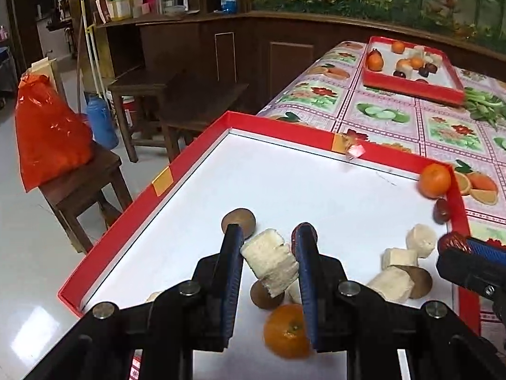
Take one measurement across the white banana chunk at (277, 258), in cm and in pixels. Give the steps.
Physical size ≈ 1.7 cm
Edge pixels: (254, 274), (291, 250)
Apparent size = √((291 - 254)² + (274 - 250)²) = 44 px
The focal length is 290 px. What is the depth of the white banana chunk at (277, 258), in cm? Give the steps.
Depth = focal length × physical size / apparent size = 290 × 1.7 / 44 = 11.2 cm
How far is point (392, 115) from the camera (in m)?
0.42
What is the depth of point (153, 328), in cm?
6.0
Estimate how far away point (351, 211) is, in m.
0.25
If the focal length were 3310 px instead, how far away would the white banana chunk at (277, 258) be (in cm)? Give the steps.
Depth = focal length × physical size / apparent size = 3310 × 1.7 / 44 = 127.9 cm
